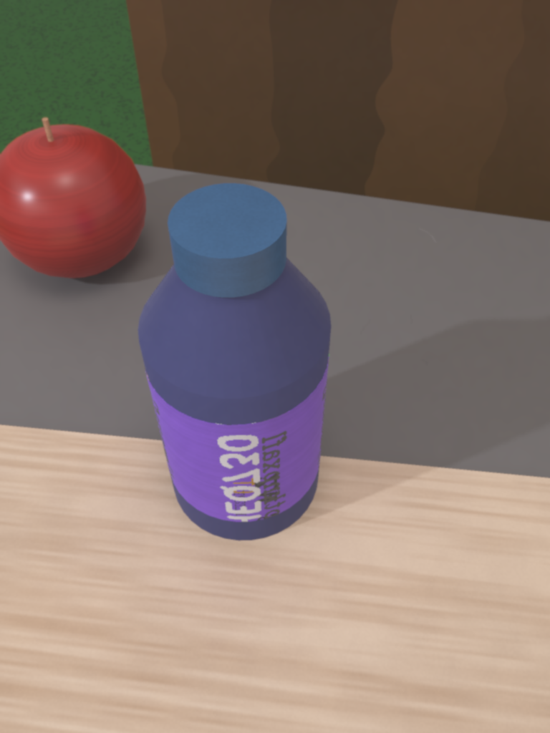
**The bottle at (237,364) or pixel (3,132), farther from camera?**
Pixel (3,132).

**For this image, determine the depth of pixel (48,651).**
22.6 centimetres.

**Check which of pixel (236,250) and pixel (162,423) is farther from the camera.**
Pixel (162,423).

**Depth to pixel (300,262), please.**
35.1 centimetres.

